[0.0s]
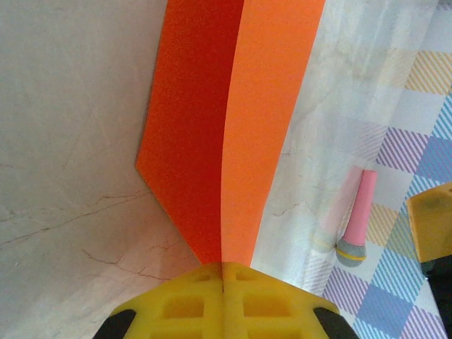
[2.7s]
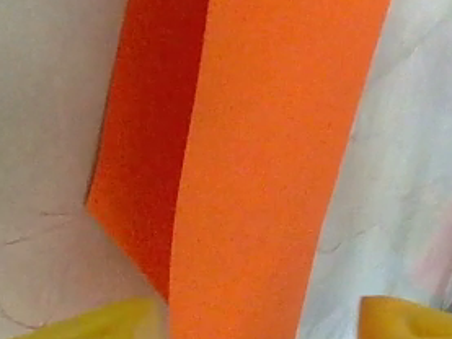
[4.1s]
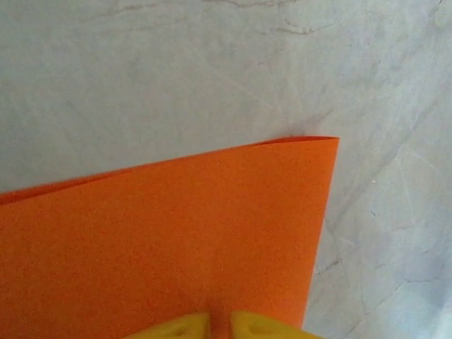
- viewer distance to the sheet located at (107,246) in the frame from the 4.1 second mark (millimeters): 64
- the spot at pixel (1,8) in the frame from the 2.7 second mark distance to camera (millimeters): 90
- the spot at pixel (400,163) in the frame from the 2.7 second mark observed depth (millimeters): 283
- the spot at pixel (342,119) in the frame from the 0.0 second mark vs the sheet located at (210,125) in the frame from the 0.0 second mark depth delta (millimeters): 200
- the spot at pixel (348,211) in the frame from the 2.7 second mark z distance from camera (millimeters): 252
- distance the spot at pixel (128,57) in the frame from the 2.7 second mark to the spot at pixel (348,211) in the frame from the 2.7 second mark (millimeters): 156
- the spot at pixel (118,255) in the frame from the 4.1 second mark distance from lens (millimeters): 66
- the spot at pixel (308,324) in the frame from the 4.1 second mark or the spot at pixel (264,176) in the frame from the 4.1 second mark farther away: spot at pixel (308,324) in the frame from the 4.1 second mark
